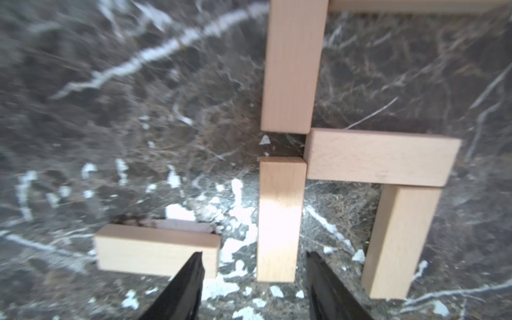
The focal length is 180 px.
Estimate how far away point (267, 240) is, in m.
0.128
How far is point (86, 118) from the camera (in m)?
0.119
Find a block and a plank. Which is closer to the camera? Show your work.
Block: pixel (296, 17), depth: about 9.0 cm
Plank: pixel (281, 170), depth: about 11.4 cm
Depths: 9.0 < 11.4
Answer: block
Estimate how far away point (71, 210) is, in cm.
13.8
